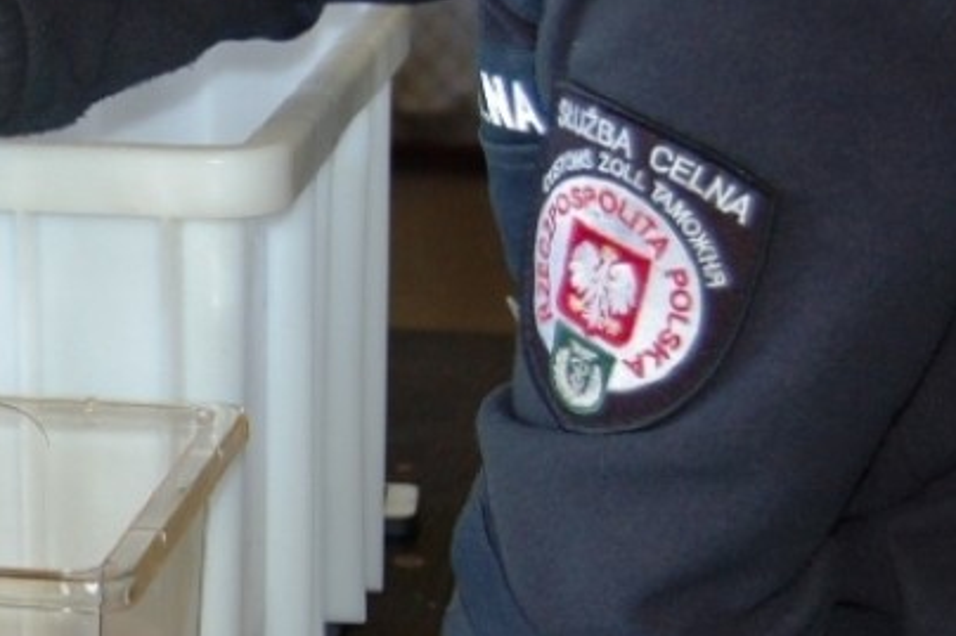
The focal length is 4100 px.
true width of the embroidered patch located at (635,265) = 0.1 m
the embroidered patch located at (635,265) range from camera = 1.3 m
